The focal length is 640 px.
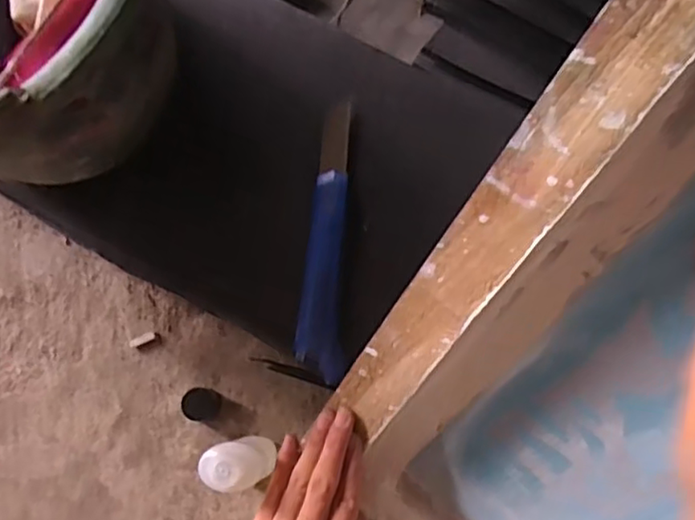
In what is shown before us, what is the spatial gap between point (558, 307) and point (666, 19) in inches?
5.80

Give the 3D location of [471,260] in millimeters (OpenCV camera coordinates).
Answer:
(57, 1, 297)

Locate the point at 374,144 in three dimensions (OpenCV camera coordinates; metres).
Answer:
(0.017, -0.076, 0.426)

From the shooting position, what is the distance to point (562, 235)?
1.022 feet

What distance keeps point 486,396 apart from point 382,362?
0.071 metres

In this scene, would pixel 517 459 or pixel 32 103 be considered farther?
pixel 517 459

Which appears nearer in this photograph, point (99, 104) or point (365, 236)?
point (99, 104)

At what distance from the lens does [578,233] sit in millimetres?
309

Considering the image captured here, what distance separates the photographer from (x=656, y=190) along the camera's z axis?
0.286 m

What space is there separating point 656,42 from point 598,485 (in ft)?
0.796

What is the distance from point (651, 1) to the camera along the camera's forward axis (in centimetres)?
22.9

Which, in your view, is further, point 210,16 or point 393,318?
point 210,16

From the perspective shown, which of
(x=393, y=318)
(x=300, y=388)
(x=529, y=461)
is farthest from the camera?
(x=300, y=388)

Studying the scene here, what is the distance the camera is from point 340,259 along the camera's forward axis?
41.2cm

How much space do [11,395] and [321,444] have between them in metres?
0.261

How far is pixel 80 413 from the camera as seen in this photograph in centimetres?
46.8

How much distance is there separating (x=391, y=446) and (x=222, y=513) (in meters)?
0.140

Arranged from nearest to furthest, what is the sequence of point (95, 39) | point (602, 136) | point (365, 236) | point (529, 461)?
1. point (602, 136)
2. point (95, 39)
3. point (529, 461)
4. point (365, 236)

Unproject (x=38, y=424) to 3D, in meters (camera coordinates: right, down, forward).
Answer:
(-0.231, 0.124, 0.467)

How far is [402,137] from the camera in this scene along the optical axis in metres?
0.430

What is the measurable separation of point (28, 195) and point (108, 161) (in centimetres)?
9.2

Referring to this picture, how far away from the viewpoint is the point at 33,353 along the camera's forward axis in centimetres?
48.5

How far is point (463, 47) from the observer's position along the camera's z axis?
467mm
